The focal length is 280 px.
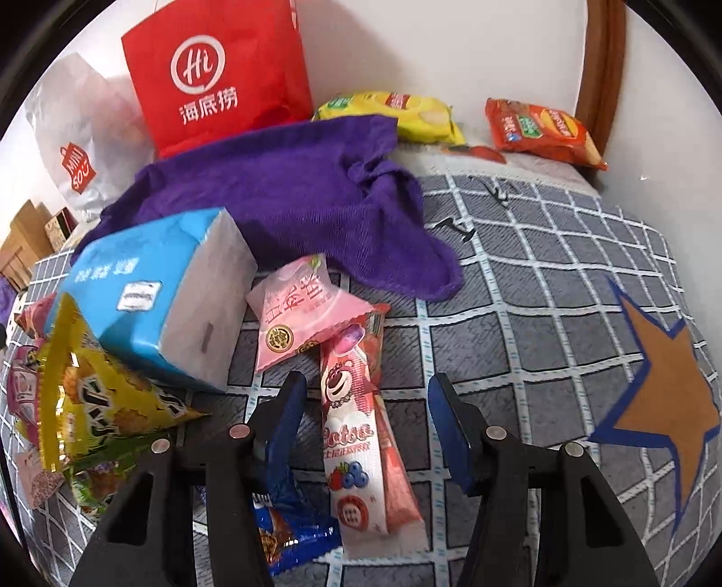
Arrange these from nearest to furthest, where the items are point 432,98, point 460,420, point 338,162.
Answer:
point 460,420 → point 338,162 → point 432,98

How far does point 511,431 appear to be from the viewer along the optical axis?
102 mm

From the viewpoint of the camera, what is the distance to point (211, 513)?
42 millimetres

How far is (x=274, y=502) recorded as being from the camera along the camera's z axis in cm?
8.3

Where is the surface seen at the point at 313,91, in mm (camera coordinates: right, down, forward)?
(-80, -325, 324)

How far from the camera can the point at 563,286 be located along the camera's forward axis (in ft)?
0.490

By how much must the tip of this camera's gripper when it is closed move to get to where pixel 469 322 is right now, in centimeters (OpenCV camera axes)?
(5.2, -2.8, 0.8)

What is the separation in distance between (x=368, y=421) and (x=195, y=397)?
99 millimetres

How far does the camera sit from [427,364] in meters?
0.129

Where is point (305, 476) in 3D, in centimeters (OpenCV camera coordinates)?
(-2.6, 7.3, 10.2)

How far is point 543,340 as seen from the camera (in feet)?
0.418

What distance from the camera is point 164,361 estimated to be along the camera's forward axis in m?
0.087

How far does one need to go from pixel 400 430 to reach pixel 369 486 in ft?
0.130

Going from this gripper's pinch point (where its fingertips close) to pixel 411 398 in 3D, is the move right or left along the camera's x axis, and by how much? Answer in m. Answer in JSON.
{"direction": "right", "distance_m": 0.019}

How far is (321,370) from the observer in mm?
119

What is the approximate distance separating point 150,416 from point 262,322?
0.069 m

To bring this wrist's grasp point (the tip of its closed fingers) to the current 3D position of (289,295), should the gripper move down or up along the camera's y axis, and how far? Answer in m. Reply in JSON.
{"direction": "up", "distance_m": 0.041}

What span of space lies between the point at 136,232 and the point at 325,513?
0.181 metres

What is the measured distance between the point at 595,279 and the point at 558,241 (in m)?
0.043

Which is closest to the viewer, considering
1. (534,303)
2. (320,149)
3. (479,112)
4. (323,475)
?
(323,475)

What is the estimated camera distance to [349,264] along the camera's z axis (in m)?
0.160

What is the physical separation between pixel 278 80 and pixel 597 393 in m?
0.393

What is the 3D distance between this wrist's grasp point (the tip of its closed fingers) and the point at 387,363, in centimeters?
1.3

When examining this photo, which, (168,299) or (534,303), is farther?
(534,303)

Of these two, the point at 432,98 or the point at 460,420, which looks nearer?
the point at 460,420

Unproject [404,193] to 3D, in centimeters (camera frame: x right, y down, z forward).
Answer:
(2.4, -7.2, 16.7)

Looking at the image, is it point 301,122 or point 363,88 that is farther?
point 363,88
